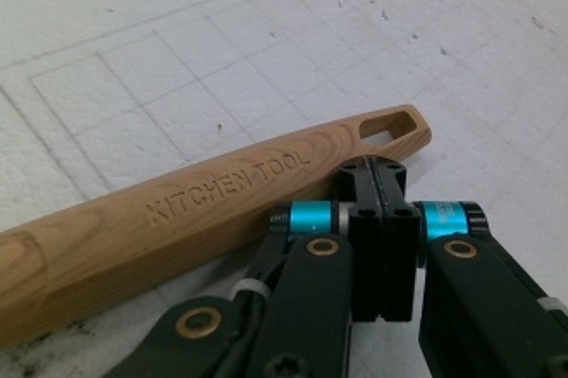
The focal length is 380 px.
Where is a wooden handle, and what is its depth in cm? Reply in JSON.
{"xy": [57, 268], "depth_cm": 7.1}
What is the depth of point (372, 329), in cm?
9.8
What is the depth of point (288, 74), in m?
0.134
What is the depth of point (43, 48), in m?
0.113
